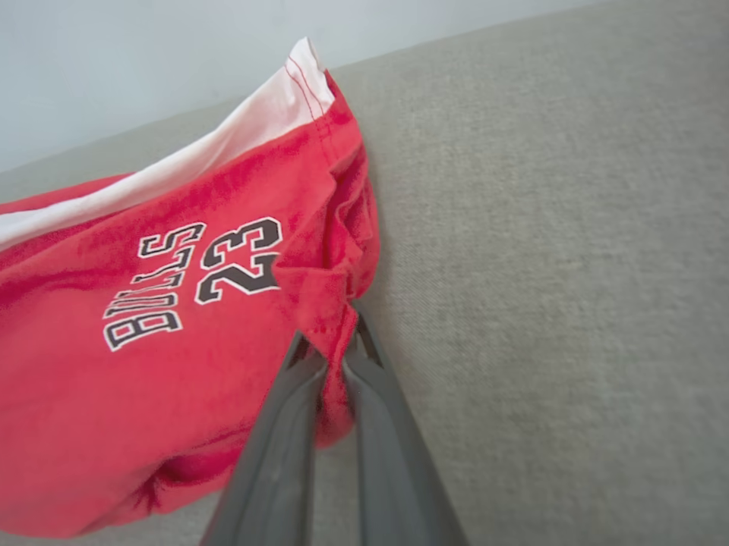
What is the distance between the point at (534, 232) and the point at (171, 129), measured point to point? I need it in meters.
roughly 0.23 m
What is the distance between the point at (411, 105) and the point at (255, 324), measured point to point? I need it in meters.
roughly 0.13 m
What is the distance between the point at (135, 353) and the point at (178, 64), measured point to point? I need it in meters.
roughly 0.37 m
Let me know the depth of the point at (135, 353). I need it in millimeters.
It's roughly 115 mm from the lens.
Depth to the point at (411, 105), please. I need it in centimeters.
About 18 cm from the camera.
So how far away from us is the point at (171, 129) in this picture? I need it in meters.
I'd estimate 0.24 m.
